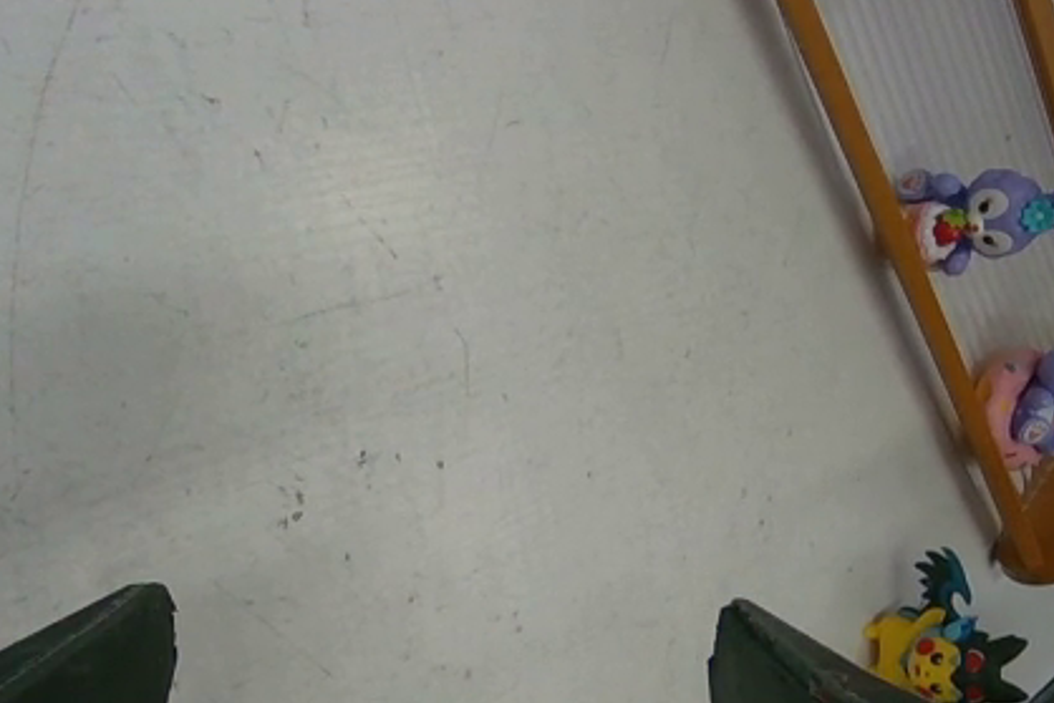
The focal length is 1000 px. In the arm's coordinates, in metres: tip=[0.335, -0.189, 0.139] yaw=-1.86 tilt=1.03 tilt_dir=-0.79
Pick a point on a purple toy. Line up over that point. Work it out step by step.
Purple toy: pixel (989, 215)
Going straight down, the gripper lands at: (144, 552)
Error right in the image ≈ 0.339 m
Error up in the image ≈ 0.131 m
Image right, in the arm's axes = (cos(yaw), sin(yaw)) = (cos(-1.86), sin(-1.86)) = (-0.285, -0.958)
Image up, in the arm's axes = (-sin(yaw), cos(yaw)) = (0.958, -0.285)
Move = error right * image right + error up * image up = 0.339 * (-0.285, -0.958) + 0.131 * (0.958, -0.285) = (0.029, -0.362) m
Goal = tip + move = (0.335, -0.189) + (0.029, -0.362) = (0.364, -0.551) m
Distance to move = sqrt(0.029^2 + (-0.362)^2) = 0.363 m
Lined up before moving (within 0.02 m)? 0.363 >= 0.02, so no
